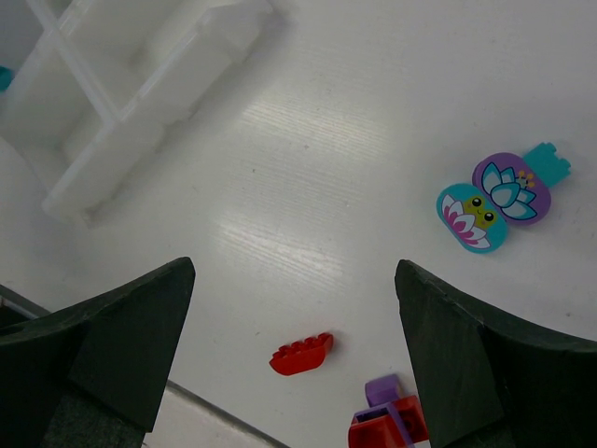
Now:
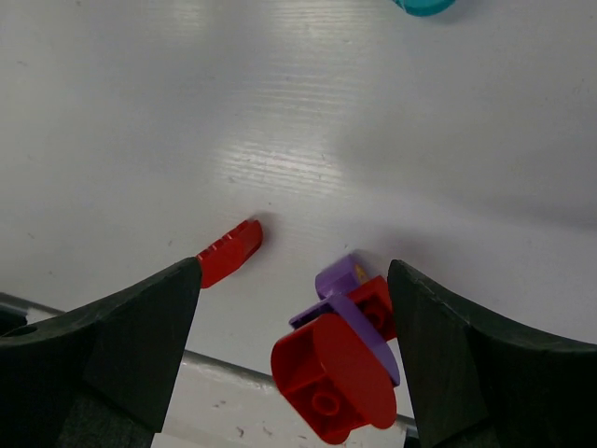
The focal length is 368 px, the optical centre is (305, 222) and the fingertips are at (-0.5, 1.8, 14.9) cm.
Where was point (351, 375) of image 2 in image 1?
out of view
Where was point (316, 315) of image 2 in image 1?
[380, 414]
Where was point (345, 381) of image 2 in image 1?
out of view
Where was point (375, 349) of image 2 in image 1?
[408, 446]
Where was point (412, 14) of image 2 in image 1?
[473, 251]
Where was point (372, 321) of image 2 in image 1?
[406, 426]
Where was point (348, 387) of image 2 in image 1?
out of view
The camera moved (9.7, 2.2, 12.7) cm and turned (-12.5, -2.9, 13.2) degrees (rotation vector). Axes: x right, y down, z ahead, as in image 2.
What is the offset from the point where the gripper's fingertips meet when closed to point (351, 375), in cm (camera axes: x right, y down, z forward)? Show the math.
In image 1: out of view, so can't triangulate
Estimated depth ≈ 17.1 cm
Right of the camera = (x - centre x) × depth / focal length = (351 - 305) × 17.1 / 368 = 2.1 cm
Down from the camera = (y - centre y) × depth / focal length = (375 - 222) × 17.1 / 368 = 7.1 cm
Offset = (right, down, depth) - fingertips = (2.1, 7.1, 17.1) - (-0.5, 1.8, 14.9) = (2.6, 5.3, 2.2) cm
Between the fingers? no
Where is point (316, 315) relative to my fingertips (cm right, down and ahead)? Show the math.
In image 1: (380, 414)
Lens distortion: small
With the camera's turn undone = (380, 414) rotated by (12.5, 2.9, -13.2) degrees = (423, 301)
Parallax in x = 423 - 316 = 107 px
Pixels from centre = 423 - 305 = 118 px
Depth = (focal length × move right - pixels from centre × move ahead) / parallax = (368 × 9.7 - 118 × 12.7) / 107 = (3569.6 - 1498.6) / 107 = 2071 / 107 = 19.4 cm
Right of the camera = (x - centre x) × depth / focal length = (316 - 305) × 19.4 / 368 = 0.6 cm
Down from the camera = (y - centre y) × depth / focal length = (315 - 222) × 19.4 / 368 = 4.9 cm
Offset = (right, down, depth) - fingertips = (0.6, 4.9, 19.4) - (-0.5, 1.8, 14.9) = (1.1, 3.1, 4.5) cm
Between the fingers? no
